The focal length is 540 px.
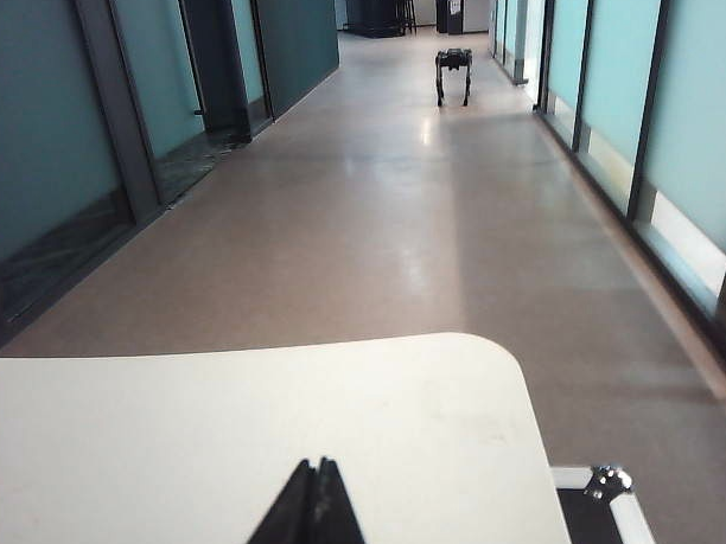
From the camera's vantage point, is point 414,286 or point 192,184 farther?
point 192,184

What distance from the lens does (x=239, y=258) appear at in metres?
1.972

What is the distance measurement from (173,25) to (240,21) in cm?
53.5

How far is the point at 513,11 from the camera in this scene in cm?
397.3

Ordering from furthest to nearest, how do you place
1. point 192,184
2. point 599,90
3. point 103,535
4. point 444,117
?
point 444,117, point 192,184, point 599,90, point 103,535

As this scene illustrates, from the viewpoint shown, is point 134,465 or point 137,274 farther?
point 137,274

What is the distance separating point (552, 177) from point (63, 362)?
2373 mm

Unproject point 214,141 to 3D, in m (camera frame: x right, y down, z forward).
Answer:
(-0.886, -0.777, 3.237)

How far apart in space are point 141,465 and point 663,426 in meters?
1.170

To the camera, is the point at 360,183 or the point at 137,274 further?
the point at 360,183

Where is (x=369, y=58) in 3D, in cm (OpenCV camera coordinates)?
(6.1, -197.0, 500.0)

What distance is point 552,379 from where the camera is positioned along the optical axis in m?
1.306

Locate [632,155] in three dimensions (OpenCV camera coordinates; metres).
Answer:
(0.980, -0.422, 1.957)

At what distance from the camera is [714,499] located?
1.000 m

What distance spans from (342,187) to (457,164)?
0.609m

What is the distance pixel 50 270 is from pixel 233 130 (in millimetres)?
1708

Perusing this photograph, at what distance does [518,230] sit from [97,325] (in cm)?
146.7

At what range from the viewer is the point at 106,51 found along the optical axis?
219.6 centimetres

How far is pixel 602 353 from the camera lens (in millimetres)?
1376

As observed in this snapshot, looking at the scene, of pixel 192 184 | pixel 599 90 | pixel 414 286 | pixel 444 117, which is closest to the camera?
pixel 414 286

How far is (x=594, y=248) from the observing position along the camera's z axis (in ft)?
6.074

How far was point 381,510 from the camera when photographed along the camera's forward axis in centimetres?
28.1

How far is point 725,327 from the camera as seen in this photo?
1.372 meters
